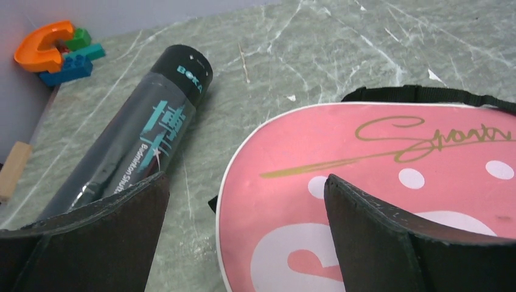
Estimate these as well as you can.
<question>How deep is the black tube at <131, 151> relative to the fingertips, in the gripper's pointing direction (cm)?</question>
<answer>Approx. 5.4 centimetres</answer>
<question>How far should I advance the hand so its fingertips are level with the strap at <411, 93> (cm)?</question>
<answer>Approx. 15.0 centimetres</answer>
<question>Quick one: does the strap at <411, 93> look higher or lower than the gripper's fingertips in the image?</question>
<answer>Higher</answer>
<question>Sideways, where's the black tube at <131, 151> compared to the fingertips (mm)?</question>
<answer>Left: 100 millimetres</answer>
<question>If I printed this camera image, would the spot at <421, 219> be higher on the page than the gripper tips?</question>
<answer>No</answer>
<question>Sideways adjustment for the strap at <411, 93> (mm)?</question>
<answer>Right: 175 millimetres</answer>
